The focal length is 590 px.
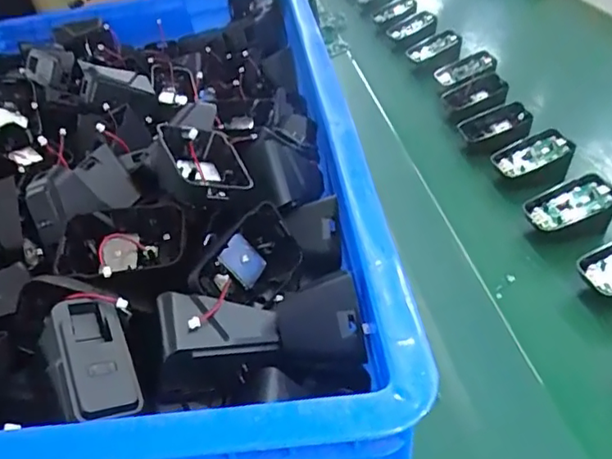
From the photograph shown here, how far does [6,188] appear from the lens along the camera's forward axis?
1.459 feet

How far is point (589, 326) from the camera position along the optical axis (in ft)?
1.465

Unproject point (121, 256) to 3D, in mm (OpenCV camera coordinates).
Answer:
(-104, 16, 328)

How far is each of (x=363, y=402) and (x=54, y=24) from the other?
684mm

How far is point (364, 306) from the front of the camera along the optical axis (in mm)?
276

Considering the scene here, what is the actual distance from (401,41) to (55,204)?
67.9 centimetres

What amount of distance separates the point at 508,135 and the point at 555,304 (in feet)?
0.709

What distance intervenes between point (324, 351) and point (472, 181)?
37.4 centimetres

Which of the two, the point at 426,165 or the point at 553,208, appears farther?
the point at 426,165

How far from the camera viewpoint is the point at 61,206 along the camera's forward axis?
13.37 inches

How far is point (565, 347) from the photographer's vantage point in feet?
1.430

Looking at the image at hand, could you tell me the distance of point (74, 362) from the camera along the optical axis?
25.8cm

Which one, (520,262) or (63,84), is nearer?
(520,262)

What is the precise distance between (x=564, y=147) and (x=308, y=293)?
0.384 metres

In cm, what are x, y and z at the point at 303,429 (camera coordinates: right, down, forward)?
(-0.1, 7.3, 21.3)

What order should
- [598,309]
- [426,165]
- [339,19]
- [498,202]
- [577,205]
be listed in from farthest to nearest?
[339,19], [426,165], [498,202], [577,205], [598,309]

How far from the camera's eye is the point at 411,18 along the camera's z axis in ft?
3.036

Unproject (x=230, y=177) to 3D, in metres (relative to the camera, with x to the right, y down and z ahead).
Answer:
(-0.043, -0.030, 0.334)

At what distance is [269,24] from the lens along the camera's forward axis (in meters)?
0.718

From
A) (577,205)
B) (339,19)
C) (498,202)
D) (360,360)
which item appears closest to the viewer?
(360,360)

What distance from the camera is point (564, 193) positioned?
516 millimetres

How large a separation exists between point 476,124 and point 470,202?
0.386 feet

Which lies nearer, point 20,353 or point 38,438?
point 38,438
